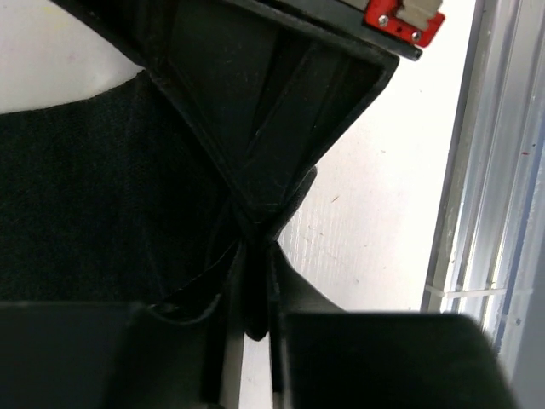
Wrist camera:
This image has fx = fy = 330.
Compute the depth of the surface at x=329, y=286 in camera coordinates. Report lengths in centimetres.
18.3 cm
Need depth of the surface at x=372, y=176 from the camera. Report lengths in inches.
7.2 in
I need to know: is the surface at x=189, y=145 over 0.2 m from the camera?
no
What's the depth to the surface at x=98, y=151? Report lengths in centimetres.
13.0 cm
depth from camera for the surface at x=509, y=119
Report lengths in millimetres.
216 mm
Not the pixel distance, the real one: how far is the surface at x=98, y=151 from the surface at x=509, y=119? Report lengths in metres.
0.242 m
